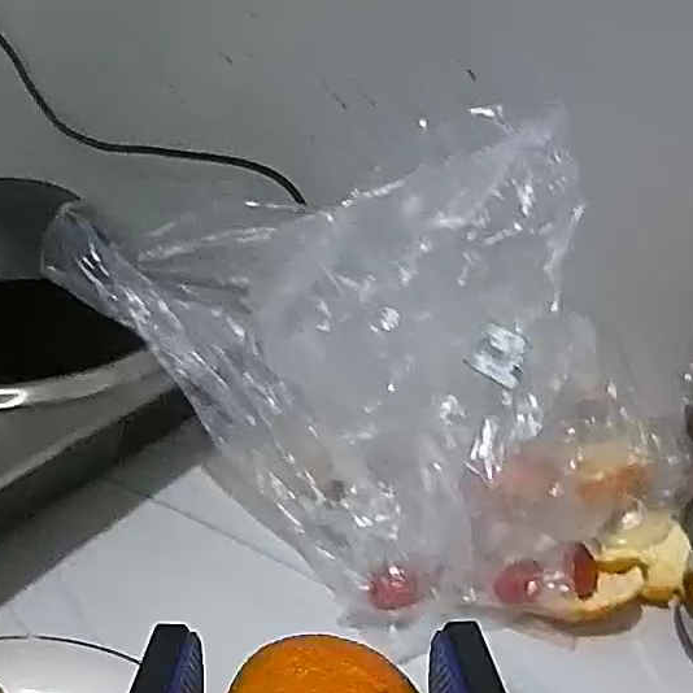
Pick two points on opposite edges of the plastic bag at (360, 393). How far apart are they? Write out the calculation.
Actual size ≈ 21.8 cm
Opposite edges: (318, 211), (411, 610)
Apparent size = √((411 - 318)² + (610 - 211)²) = 410 px
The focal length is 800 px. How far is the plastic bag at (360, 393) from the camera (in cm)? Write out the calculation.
Depth = focal length × actual size / apparent size = 800 × 21.8 / 410 = 42.5 cm
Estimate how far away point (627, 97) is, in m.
0.575
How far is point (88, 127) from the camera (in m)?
0.757
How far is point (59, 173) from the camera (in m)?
0.784
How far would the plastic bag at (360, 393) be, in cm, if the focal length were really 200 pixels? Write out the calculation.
Depth = focal length × actual size / apparent size = 200 × 21.8 / 410 = 10.6 cm
